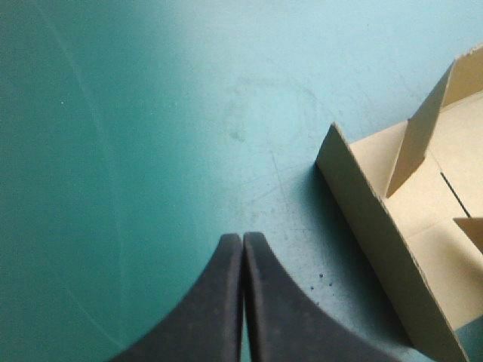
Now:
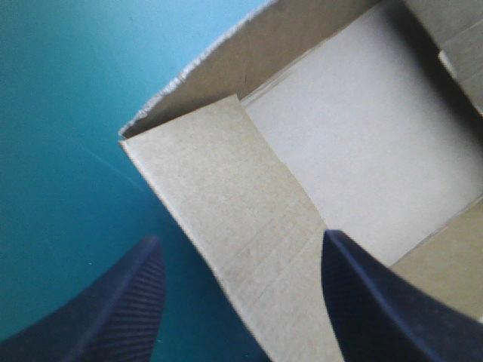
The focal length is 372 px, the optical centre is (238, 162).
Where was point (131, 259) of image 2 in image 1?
on the gripper
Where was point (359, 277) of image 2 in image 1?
on the gripper
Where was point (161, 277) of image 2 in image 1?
on the gripper
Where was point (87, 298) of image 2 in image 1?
on the gripper
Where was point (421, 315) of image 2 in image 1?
on the gripper
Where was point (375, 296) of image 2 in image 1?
on the gripper
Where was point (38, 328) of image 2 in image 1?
on the gripper
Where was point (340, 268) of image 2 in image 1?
on the gripper
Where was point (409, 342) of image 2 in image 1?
on the gripper
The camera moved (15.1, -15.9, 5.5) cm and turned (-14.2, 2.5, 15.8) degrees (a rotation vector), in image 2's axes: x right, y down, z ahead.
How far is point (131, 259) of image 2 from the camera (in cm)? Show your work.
In image 1: it moves with the camera, so can't triangulate
Depth by eye ≈ 9.9 cm
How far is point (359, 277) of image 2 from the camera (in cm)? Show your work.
In image 1: it moves with the camera, so can't triangulate
Depth by eye ≈ 8.8 cm
